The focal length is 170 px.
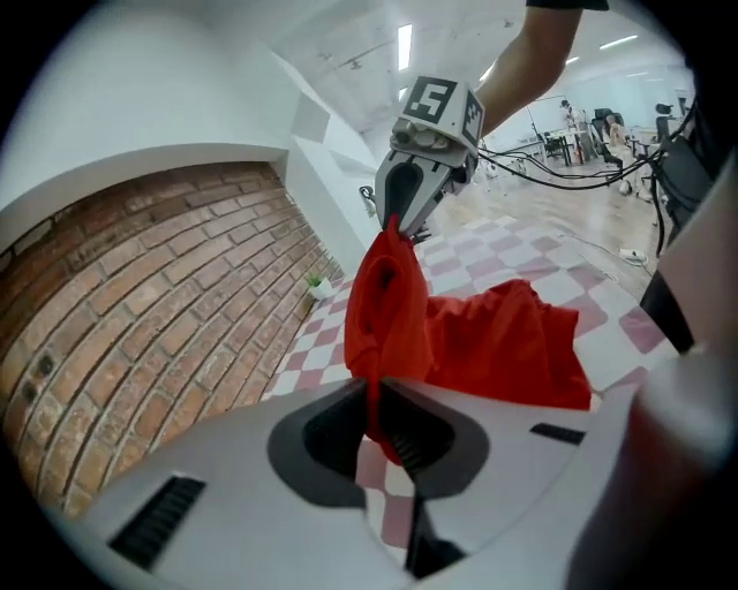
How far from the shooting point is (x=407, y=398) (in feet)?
0.26

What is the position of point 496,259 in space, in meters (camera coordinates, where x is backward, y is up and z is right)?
(-0.354, 0.080, 0.297)

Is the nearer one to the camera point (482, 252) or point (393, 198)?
point (393, 198)

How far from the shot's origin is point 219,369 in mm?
331

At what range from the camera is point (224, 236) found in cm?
44.6

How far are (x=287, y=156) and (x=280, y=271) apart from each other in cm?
61.2

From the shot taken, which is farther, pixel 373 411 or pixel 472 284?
pixel 472 284

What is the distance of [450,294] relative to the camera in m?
0.36

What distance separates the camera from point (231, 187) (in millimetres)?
496

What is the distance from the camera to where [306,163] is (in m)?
0.71

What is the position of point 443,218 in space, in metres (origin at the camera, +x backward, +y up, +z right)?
(-3.187, 1.514, 1.478)

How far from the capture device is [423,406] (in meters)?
0.07

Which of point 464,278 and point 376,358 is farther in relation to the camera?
point 464,278

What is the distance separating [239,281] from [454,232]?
0.74 m

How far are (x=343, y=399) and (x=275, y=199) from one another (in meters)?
0.90

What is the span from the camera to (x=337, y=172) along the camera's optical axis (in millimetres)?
976

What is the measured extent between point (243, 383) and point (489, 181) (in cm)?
554.2
